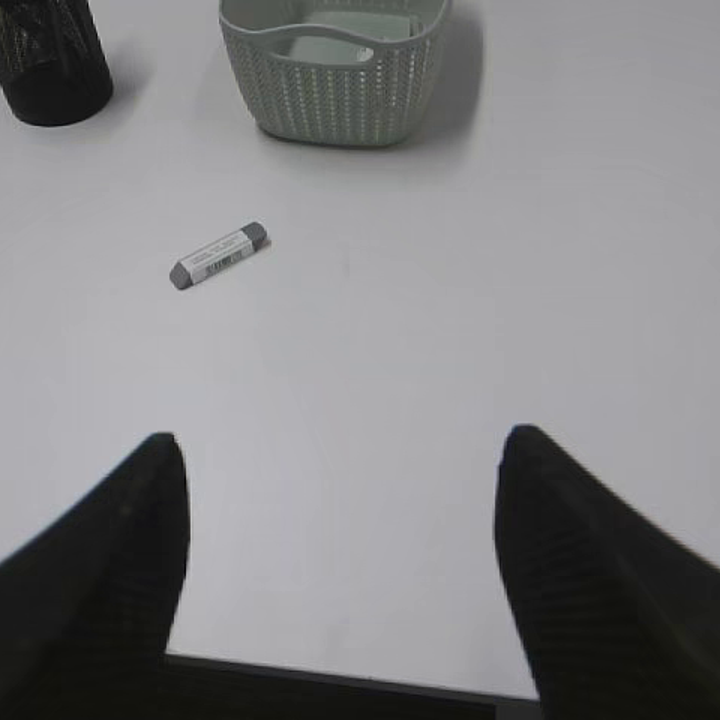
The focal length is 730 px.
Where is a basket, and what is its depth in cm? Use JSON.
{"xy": [330, 71], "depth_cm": 46.2}
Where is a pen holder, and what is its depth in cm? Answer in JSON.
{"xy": [41, 44], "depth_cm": 50.0}
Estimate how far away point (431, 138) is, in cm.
52.2
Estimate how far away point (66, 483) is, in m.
0.36
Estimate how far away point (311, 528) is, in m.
0.34
